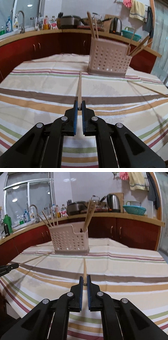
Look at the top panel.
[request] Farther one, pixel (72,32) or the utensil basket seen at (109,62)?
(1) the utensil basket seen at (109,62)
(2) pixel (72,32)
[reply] (2)
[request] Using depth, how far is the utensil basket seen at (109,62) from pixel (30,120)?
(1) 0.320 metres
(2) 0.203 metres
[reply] (1)
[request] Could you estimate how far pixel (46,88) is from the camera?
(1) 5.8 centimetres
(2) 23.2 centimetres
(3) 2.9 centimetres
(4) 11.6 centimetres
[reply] (2)
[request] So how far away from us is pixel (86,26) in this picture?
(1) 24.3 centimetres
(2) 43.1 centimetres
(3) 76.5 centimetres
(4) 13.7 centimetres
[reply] (3)
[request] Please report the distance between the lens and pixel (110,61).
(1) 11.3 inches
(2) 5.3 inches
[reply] (1)
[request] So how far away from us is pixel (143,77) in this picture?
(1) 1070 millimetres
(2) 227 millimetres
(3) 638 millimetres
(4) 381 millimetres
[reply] (4)
